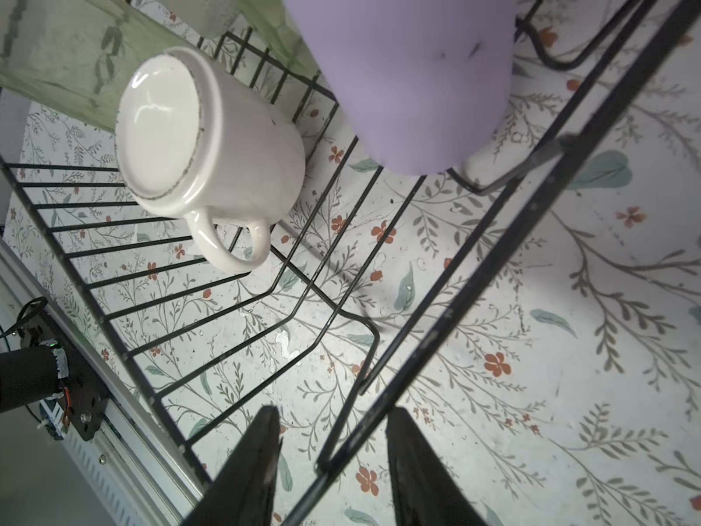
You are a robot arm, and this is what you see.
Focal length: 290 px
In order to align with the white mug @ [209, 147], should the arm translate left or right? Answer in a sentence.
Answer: I'm going with left.
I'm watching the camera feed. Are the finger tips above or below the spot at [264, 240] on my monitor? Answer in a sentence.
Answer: In the 2D image, the finger tips are below the spot at [264, 240].
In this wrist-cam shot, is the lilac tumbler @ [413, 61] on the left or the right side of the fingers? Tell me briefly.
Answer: Hmm, right.
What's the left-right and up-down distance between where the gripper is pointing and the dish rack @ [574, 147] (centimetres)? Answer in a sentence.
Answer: Slide 5.9 centimeters right and 7.8 centimeters up.
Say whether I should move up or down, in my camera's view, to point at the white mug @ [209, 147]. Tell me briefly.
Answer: Looks like up.
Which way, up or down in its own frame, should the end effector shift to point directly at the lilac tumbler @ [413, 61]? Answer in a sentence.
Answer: It's up in the gripper's frame.
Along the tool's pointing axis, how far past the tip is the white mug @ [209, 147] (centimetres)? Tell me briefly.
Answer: About 8.6 centimeters, forward only.
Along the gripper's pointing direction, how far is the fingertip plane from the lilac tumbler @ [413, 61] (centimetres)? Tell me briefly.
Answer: Approximately 4.3 centimeters.
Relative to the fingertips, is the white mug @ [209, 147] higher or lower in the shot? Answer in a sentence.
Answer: In the shot, the white mug @ [209, 147] appears higher than the fingertips.
